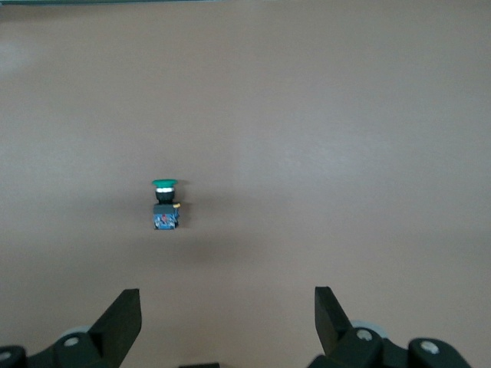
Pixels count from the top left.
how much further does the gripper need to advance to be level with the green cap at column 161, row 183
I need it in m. Approx. 0.304 meters.
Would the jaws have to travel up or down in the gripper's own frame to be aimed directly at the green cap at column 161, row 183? Go up.
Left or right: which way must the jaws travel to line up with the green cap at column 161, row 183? Left, that's it.
